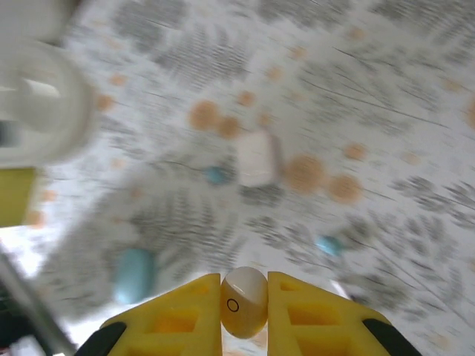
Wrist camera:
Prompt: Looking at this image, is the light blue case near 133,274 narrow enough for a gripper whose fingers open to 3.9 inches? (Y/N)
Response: Y

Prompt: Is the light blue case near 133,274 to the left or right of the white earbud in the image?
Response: left

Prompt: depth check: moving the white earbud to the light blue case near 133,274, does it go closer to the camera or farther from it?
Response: farther

